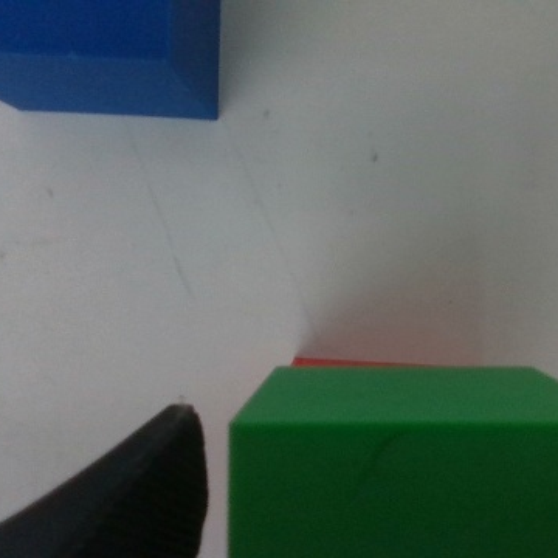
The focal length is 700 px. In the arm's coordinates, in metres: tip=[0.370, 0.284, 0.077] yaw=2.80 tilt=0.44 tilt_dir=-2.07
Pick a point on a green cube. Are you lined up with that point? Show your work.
Green cube: at (400, 462)
Spot straight below the gripper: (408, 471)
Offset right in the picture ≈ -0.005 m
Offset up in the picture ≈ 0.007 m
Picture right, in the arm's axes = (cos(yaw), sin(yaw)) = (cos(2.80), sin(2.80)) = (-0.942, 0.335)
Picture up, in the arm's axes = (-sin(yaw), cos(yaw)) = (-0.335, -0.942)
Move = offset right × picture right + offset up × picture up = -0.005 × (-0.942, 0.335) + 0.007 × (-0.335, -0.942) = (0.002, -0.008) m
New position = tip + move = (0.370, 0.284) + (0.002, -0.008) = (0.372, 0.276) m
Length of the move = √(0.002² + (-0.008)²) = 0.008 m
Lined up (within 0.02 m)? 0.008 < 0.02, so yes
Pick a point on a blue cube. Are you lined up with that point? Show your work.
Blue cube: at (107, 56)
Spot straight below the gripper: (408, 471)
Offset right in the picture ≈ -0.052 m
Offset up in the picture ≈ 0.073 m
Picture right, in the arm's axes = (cos(yaw), sin(yaw)) = (cos(2.80), sin(2.80)) = (-0.942, 0.335)
Picture up, in the arm's axes = (-sin(yaw), cos(yaw)) = (-0.335, -0.942)
Move = offset right × picture right + offset up × picture up = -0.052 × (-0.942, 0.335) + 0.073 × (-0.335, -0.942) = (0.025, -0.086) m
New position = tip + move = (0.370, 0.284) + (0.025, -0.086) = (0.395, 0.198) m
Length of the move = √(0.025² + (-0.086)²) = 0.090 m
Lined up (within 0.02 m)? 0.090 ≥ 0.02, so no
